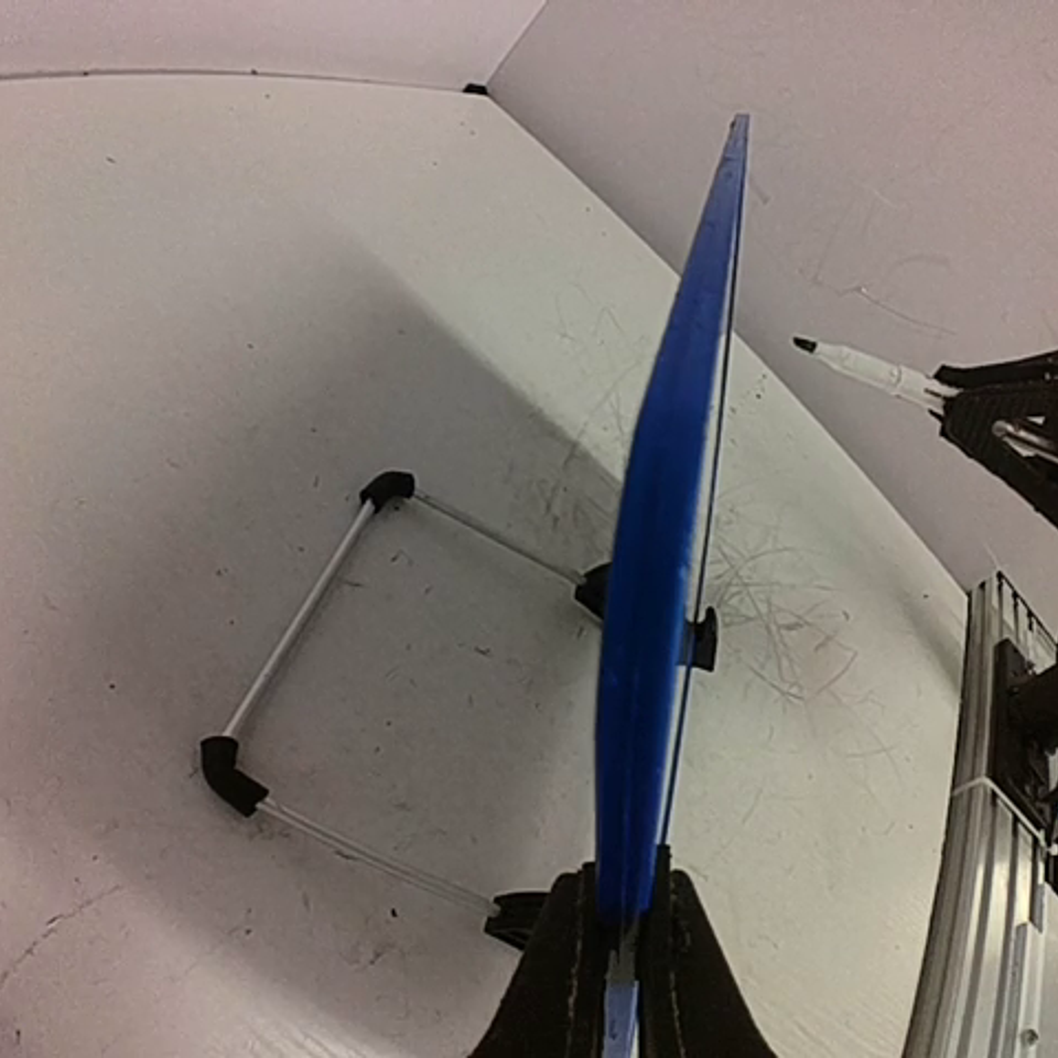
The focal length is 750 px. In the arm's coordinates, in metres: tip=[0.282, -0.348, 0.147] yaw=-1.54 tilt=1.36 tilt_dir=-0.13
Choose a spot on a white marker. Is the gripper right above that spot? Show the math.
White marker: pixel (904, 384)
Going straight down, the gripper lands at: (324, 1006)
Error right in the image ≈ 0.081 m
Error up in the image ≈ 0.166 m
Image right, in the arm's axes = (cos(yaw), sin(yaw)) = (cos(-1.54), sin(-1.54)) = (0.031, -1.000)
Image up, in the arm's axes = (-sin(yaw), cos(yaw)) = (1.000, 0.031)
Move = error right × image right + error up × image up = 0.081 × (0.031, -1.000) + 0.166 × (1.000, 0.031) = (0.169, -0.076) m
Target = tip + move = (0.282, -0.348) + (0.169, -0.076) = (0.451, -0.424) m
Distance to move = √(0.169² + (-0.076)²) = 0.185 m
Lined up (within 0.02 m)? 0.185 ≥ 0.02, so no
